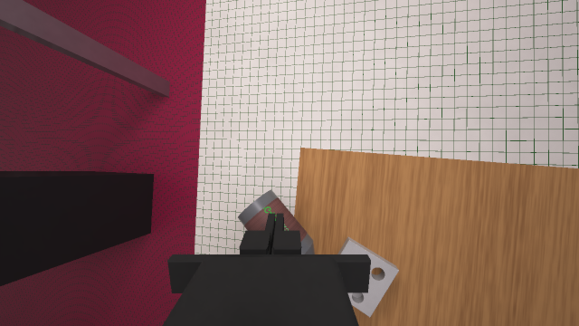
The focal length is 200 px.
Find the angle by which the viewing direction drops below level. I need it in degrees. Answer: 79
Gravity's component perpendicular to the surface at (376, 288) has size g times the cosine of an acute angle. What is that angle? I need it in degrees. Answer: 0
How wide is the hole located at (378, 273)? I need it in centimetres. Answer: 1.8
